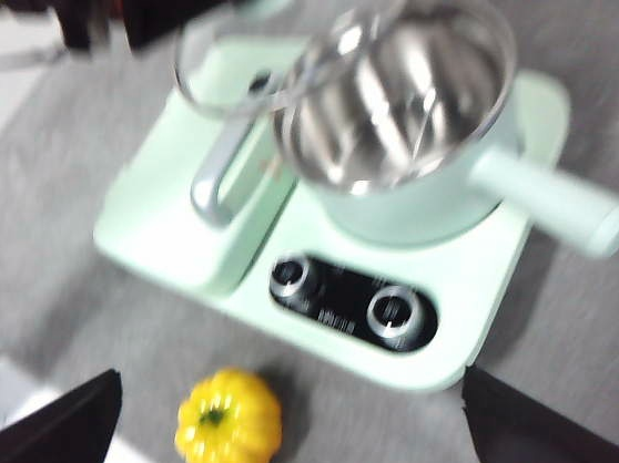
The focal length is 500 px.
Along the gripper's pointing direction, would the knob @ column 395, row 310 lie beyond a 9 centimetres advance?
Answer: Yes.
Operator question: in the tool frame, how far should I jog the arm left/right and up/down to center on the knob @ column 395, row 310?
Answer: The gripper should go 2.6 inches to the right and 2.8 inches down.
